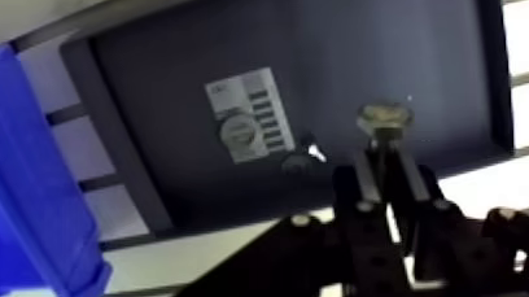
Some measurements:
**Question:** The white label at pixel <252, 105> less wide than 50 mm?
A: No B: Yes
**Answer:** B

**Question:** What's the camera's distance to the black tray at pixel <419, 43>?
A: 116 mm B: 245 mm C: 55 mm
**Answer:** B

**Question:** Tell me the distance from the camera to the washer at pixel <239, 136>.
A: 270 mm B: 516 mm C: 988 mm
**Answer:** A

